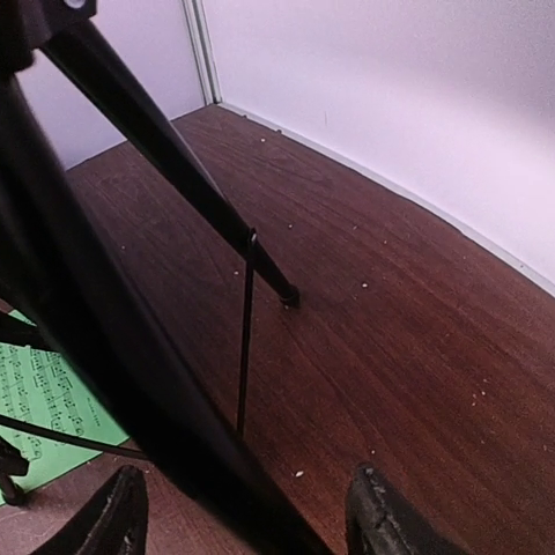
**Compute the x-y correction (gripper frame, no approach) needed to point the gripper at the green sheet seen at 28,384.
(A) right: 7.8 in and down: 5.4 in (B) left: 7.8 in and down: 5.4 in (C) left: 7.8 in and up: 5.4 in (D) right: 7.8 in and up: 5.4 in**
(B)

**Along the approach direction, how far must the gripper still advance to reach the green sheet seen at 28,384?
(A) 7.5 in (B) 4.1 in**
(A)

